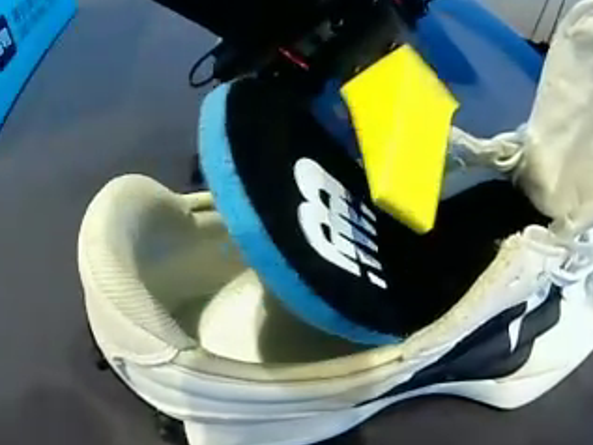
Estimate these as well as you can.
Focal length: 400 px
Query: How far into the scene is the shoe near (337,376), counting from the camera, in centimetres?
Result: 9.9
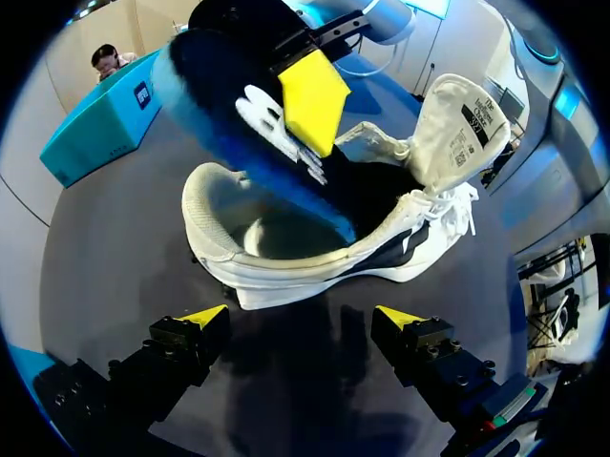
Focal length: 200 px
Query: How far into the scene is the tongue near (457,117), counting from the camera, in centimetres?
Result: 9.2
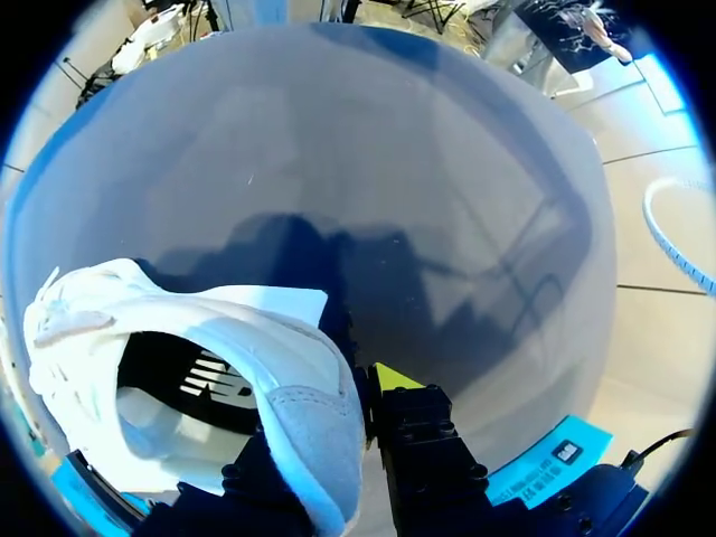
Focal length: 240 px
Query: How far into the scene is point (216,273), counting from the camera, in centimetres?
Result: 15.1
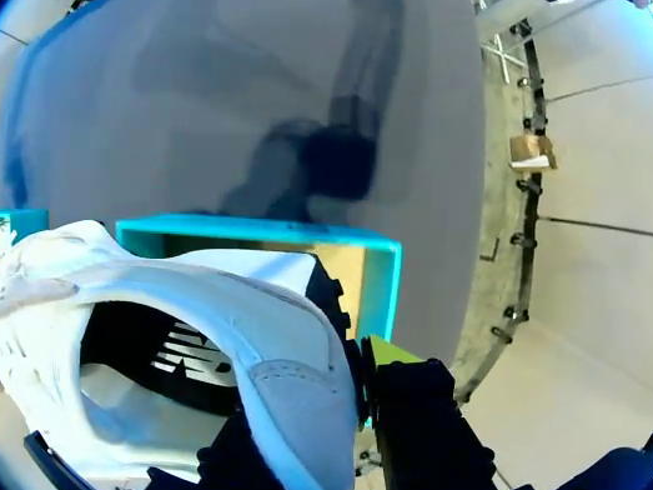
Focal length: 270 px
Query: How far into the scene is the box near (381,268), counting from the camera, in centimetres?
Result: 36.1
